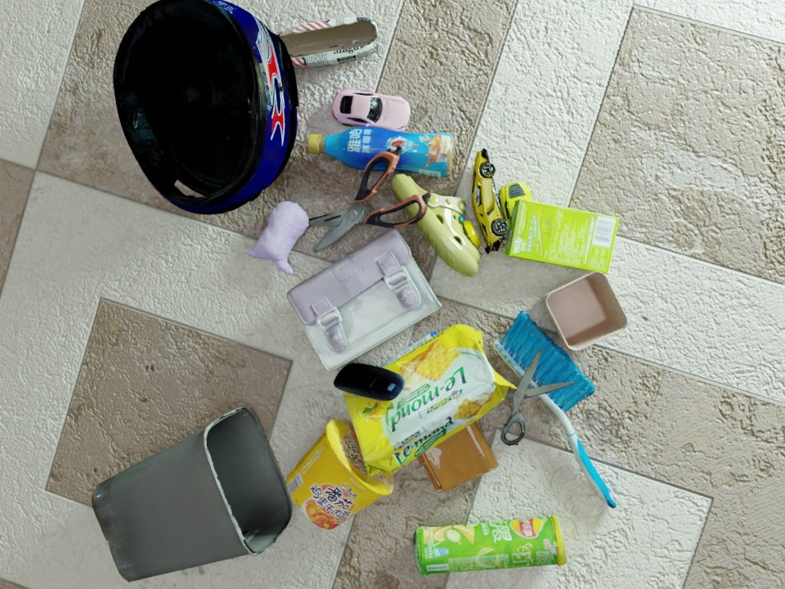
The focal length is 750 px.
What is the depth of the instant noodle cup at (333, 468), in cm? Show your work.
Endpoints: (330, 420), (389, 494)
Real span: about 14.2 cm
Apparent span = sqrt((389 - 330)^2 + (494 - 420)^2) = 95 px
Distance = focal length * real span / apparent span = 750 * 14.2 / 95 = 112.1 cm
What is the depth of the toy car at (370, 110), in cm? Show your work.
Endpoints: (331, 104), (410, 116)
Real span: about 12.2 cm
Apparent span = sqrt((410 - 331)^2 + (116 - 104)^2) = 80 px
Distance = focal length * real span / apparent span = 750 * 12.2 / 80 = 114.4 cm
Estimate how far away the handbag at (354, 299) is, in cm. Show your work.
Endpoints: (306, 333), (418, 267)
Real span: about 19.7 cm
Apparent span = sqrt((418 - 306)^2 + (333 - 267)^2) = 130 px
Distance = focal length * real span / apparent span = 750 * 19.7 / 130 = 113.7 cm
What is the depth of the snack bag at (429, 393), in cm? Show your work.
Endpoints: (357, 440), (488, 358)
Real span: about 22.5 cm
Apparent span = sqrt((488 - 357)^2 + (440 - 358)^2) = 155 px
Distance = focal length * real span / apparent span = 750 * 22.5 / 155 = 108.9 cm
